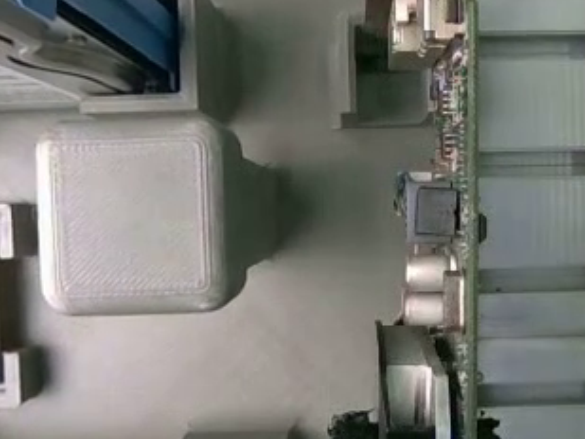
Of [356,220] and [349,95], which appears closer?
[349,95]

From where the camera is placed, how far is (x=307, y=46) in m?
0.248

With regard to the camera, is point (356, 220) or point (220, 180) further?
point (356, 220)

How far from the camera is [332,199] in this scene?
249 millimetres

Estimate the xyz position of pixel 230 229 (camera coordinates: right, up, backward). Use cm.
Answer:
(-0.9, -0.2, -11.6)

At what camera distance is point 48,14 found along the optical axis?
13.6 cm

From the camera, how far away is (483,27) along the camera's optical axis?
0.247m

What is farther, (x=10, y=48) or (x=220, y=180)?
(x=10, y=48)

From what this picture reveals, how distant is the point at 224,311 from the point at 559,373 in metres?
0.116

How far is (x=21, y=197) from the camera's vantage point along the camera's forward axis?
25.6 centimetres

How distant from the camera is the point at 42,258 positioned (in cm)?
11.5

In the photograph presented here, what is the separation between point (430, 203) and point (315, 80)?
117mm

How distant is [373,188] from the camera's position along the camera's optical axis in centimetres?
24.7

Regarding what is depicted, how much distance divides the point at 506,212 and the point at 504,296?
0.029m

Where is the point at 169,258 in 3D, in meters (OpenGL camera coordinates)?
(-0.018, -0.006, -0.111)

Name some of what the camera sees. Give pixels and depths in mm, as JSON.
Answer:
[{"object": "gpu", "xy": [459, 241], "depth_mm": 134}, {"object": "grey tray", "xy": [279, 352], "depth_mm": 252}]

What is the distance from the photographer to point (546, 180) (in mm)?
246

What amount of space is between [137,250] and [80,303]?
0.012 meters
